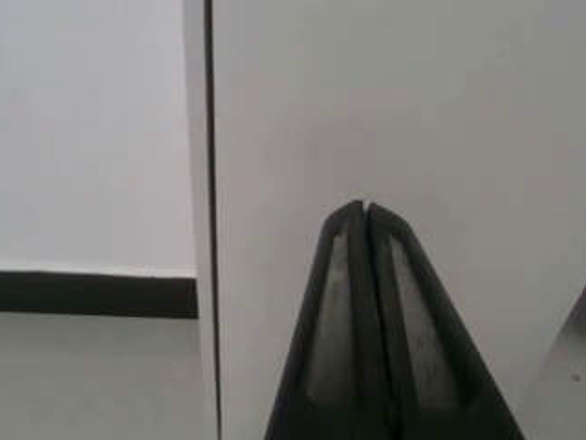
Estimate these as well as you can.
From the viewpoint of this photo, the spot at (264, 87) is 7.5 in away.
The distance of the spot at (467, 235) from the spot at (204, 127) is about 4.4 in.
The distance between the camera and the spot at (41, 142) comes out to 17.3 in.
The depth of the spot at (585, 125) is 8.2 in.
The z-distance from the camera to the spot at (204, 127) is 7.8 in.
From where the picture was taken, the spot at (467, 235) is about 9.4 in away.
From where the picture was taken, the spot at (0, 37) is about 15.5 in away.
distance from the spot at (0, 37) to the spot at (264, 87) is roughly 10.9 in
